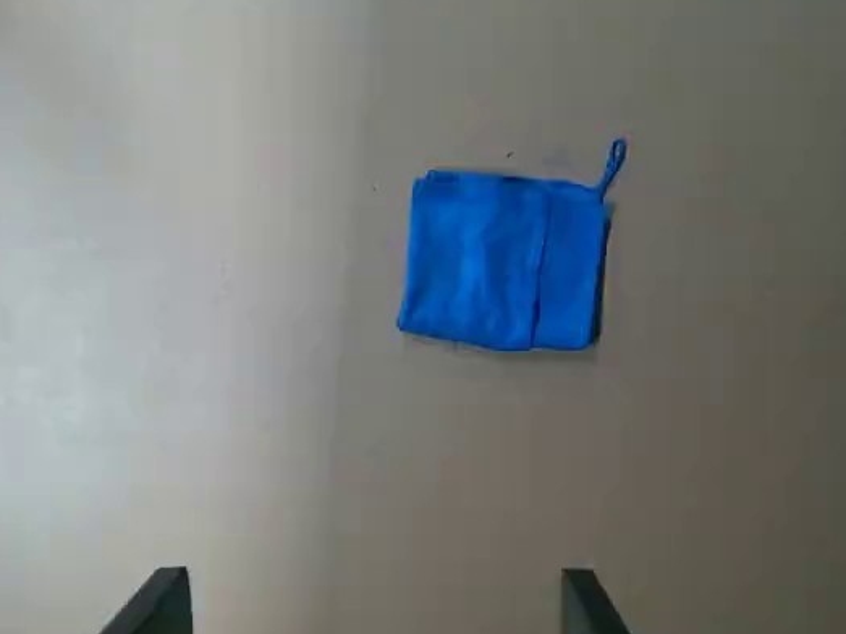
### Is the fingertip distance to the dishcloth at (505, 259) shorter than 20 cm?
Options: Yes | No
No

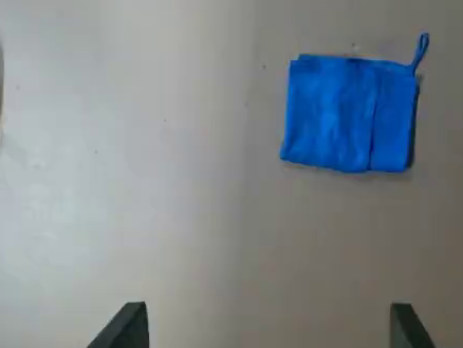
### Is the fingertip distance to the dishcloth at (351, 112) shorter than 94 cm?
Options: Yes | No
Yes

